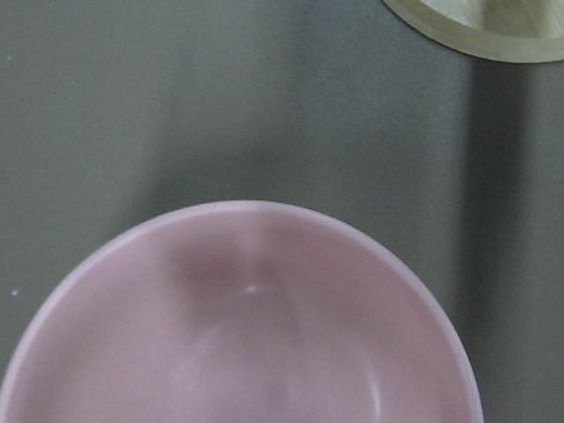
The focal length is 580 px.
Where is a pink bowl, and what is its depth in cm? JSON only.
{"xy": [242, 353], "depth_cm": 21.7}
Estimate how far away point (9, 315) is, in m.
0.221
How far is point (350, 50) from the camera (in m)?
0.236
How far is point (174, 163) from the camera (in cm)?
22.9
